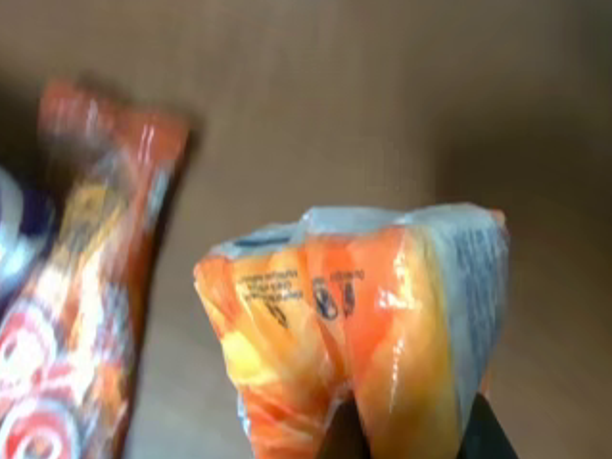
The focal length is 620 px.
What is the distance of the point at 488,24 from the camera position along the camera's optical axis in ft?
0.810

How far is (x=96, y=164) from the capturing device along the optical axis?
228 mm

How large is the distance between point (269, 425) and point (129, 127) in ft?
0.540

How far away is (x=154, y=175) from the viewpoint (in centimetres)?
22.5

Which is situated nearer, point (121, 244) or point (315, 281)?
point (315, 281)

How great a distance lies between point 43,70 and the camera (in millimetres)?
246

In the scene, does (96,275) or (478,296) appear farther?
(96,275)

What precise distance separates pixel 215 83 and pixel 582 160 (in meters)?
0.147

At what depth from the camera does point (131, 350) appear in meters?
0.224

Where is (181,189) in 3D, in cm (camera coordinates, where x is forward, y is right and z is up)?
(23.9, -4.5, 1.5)

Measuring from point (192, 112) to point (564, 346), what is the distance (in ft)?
0.549

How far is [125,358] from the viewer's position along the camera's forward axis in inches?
8.68

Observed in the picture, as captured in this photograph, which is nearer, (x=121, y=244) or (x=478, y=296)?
(x=478, y=296)

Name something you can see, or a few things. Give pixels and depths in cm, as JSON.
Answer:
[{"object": "orange packet", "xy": [357, 325], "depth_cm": 7.8}]

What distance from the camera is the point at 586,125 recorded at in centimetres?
24.0

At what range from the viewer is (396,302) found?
73mm

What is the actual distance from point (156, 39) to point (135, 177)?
2.37 inches

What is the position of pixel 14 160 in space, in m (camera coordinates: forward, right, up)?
(0.241, -0.103, 0.025)
